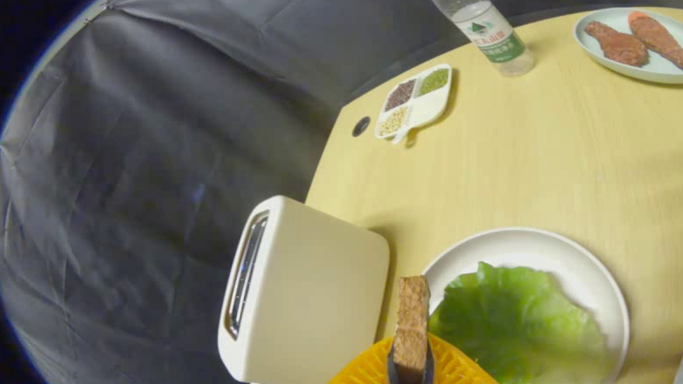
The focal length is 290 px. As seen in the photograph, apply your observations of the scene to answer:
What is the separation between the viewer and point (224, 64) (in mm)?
722

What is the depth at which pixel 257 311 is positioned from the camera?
0.737ft

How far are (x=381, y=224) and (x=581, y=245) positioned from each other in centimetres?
27.3

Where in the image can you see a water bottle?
[478, 18]

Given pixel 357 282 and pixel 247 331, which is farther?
pixel 357 282

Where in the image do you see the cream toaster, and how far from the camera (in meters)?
(312, 293), 0.261 meters

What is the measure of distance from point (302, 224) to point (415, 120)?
27.7 centimetres

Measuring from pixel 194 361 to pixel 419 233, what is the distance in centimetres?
82.7

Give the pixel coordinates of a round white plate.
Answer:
(598, 279)

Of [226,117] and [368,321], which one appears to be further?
[226,117]

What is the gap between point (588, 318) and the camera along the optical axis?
12.1cm

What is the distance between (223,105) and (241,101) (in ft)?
0.183

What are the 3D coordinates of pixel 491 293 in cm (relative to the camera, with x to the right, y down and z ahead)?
(11.9, 9.4, 19.3)

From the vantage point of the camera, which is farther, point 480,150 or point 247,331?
point 480,150

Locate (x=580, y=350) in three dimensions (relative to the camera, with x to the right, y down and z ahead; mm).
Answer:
(157, 122, 112)

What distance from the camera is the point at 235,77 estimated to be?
2.452 ft

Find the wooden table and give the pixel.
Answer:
(598, 166)

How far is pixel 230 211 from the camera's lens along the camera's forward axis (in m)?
0.778

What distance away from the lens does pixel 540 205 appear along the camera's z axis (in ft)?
0.733

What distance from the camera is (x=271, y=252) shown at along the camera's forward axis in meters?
0.249

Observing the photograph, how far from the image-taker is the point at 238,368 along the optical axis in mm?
204
